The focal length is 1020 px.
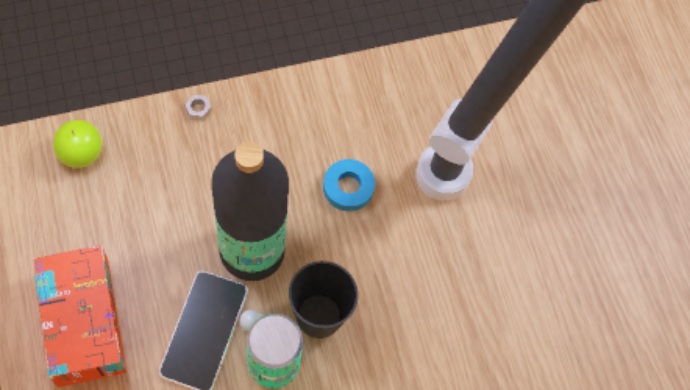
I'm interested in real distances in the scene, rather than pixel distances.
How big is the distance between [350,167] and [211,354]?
0.316 m

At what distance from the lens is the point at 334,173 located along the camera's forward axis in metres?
1.395

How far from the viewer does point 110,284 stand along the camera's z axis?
129.8cm

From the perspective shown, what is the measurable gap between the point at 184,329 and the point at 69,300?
0.153 meters

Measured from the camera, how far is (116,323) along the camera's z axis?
127.6cm

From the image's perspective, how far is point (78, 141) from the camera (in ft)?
4.399

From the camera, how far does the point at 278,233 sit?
4.015 feet

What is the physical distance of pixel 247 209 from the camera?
112.5cm

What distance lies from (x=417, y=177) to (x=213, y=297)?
323 mm

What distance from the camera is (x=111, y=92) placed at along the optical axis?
2159 mm

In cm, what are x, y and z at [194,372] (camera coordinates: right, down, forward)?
(-19.1, 22.5, 128.9)

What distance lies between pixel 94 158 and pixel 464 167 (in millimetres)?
500

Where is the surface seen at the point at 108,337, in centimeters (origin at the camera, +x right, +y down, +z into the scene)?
(-29.1, 17.7, 124.4)

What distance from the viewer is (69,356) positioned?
4.042 ft

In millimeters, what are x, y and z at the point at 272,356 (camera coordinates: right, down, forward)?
(-84, 188, 1190)

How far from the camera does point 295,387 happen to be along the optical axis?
1.301 meters
